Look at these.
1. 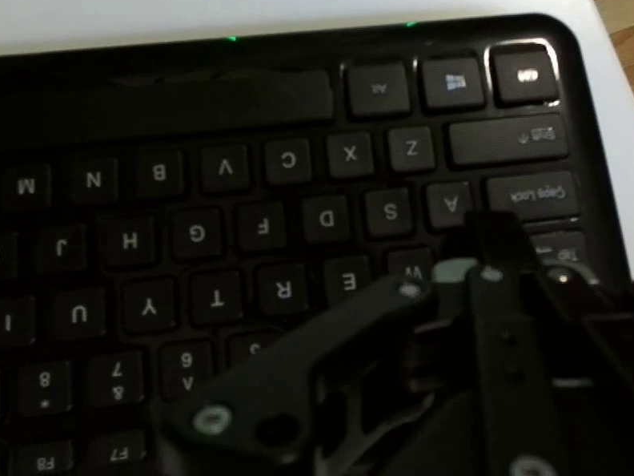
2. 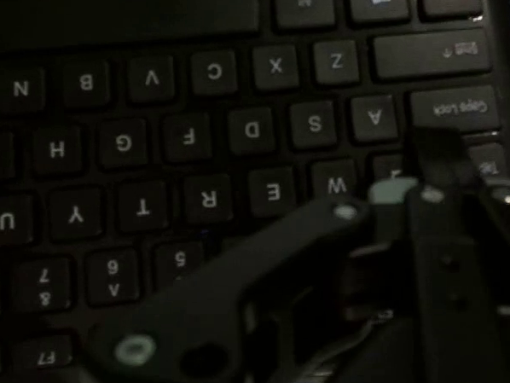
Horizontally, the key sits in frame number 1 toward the right.
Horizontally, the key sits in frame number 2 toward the left.
